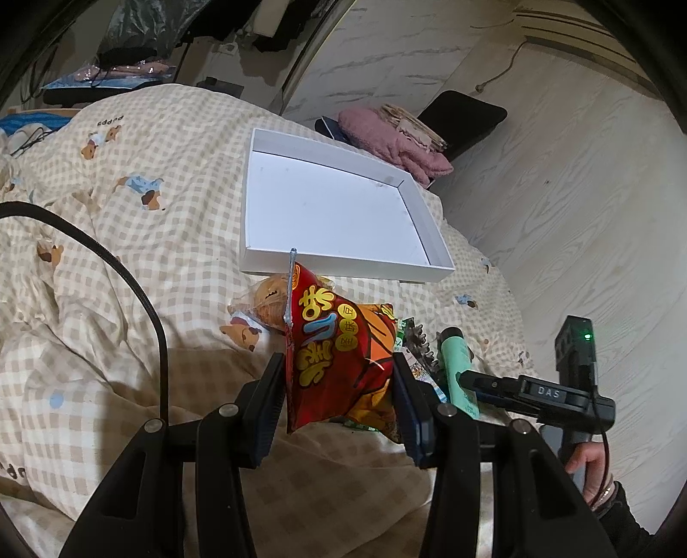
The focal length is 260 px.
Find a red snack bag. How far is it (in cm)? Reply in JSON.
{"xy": [339, 356], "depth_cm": 10.0}
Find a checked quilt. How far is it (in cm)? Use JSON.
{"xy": [129, 215], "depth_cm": 19.9}
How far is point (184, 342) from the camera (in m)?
0.168
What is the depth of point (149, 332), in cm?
16.2
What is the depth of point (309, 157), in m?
0.350
